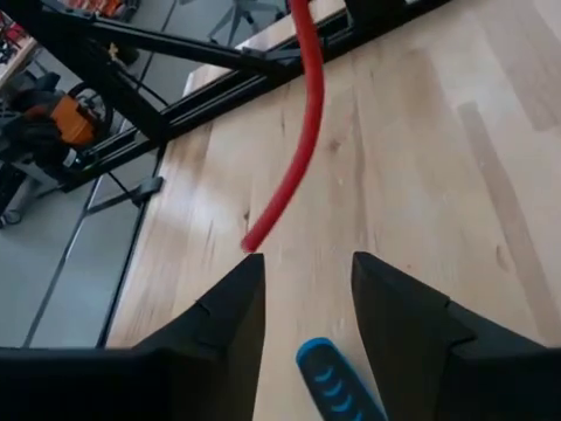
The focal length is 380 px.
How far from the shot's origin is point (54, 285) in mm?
2241

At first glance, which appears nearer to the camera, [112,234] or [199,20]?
[112,234]

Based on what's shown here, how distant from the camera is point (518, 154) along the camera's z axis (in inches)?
11.11

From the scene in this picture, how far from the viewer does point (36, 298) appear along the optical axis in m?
2.275

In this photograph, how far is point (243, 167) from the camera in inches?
18.04

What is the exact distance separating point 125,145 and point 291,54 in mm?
346

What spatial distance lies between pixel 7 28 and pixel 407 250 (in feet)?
12.877

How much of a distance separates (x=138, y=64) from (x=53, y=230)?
1.824 metres

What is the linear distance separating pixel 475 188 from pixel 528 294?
0.087 m

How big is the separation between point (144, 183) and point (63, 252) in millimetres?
2245

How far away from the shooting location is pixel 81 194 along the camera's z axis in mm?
2775

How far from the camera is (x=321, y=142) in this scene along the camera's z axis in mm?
408

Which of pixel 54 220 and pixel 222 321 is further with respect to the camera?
pixel 54 220

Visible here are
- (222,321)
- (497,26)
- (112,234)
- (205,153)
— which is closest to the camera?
(222,321)

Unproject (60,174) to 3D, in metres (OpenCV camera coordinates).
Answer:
(-0.411, -0.067, 0.689)

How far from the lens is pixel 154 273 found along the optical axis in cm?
44.0

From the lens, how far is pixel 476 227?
270 millimetres

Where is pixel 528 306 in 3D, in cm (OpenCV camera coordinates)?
(14.8, 5.7, 22.8)

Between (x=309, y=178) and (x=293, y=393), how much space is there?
0.202 metres

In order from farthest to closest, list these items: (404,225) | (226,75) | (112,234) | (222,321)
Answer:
(112,234), (226,75), (404,225), (222,321)

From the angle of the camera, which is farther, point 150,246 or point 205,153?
point 205,153

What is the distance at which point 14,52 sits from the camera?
9.374ft

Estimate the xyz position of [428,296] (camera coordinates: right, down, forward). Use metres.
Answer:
(0.030, 0.017, 0.077)
